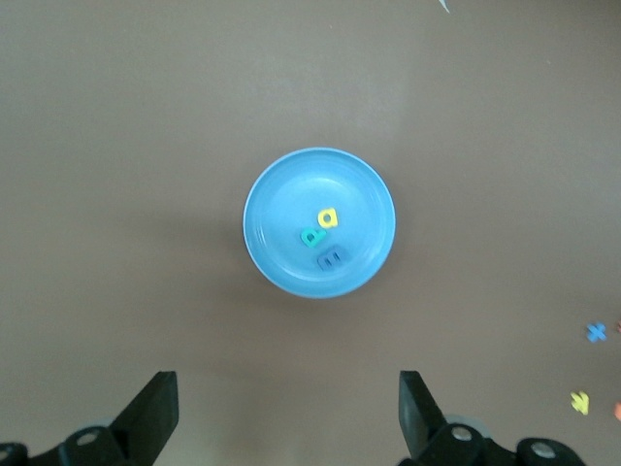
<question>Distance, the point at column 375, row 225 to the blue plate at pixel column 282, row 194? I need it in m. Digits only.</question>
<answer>0.129</answer>
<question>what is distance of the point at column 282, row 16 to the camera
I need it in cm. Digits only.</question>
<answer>45.0</answer>
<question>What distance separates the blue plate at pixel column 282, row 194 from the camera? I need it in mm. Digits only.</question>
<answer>492</answer>
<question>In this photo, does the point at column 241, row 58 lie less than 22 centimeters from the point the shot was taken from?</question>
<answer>No.</answer>
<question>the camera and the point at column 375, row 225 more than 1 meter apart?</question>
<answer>No.</answer>
